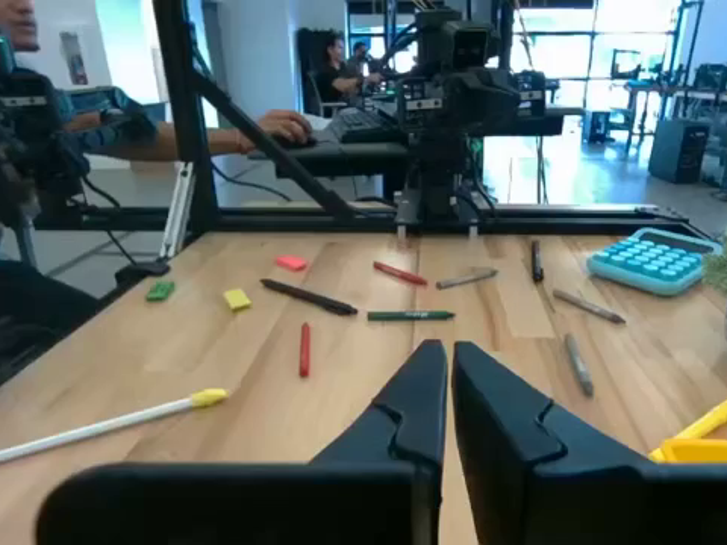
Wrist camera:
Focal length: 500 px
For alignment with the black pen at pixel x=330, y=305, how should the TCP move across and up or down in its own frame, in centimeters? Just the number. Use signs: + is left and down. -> +9.2, +15.3
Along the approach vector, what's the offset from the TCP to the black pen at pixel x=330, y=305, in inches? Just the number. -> 14.8
